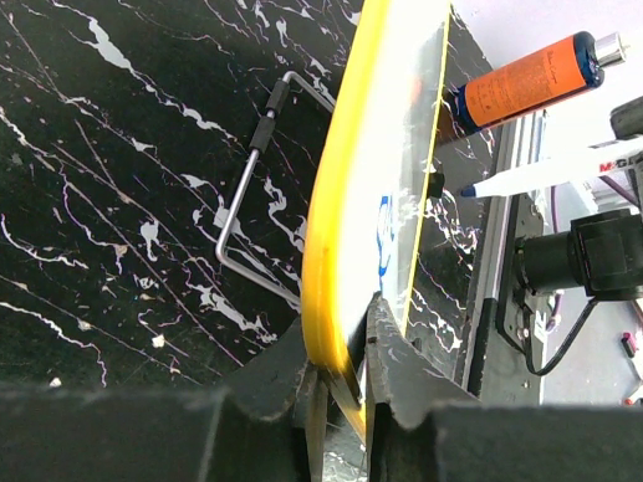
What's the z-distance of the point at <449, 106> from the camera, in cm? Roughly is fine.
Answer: approximately 52 centimeters
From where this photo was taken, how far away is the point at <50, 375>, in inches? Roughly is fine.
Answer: approximately 8 inches
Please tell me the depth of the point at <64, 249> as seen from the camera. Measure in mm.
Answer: approximately 227 millimeters
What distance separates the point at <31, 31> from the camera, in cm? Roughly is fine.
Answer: approximately 24 centimeters
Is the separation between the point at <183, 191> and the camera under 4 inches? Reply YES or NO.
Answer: NO
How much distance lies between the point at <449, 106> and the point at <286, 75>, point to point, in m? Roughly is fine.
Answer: approximately 0.24 meters
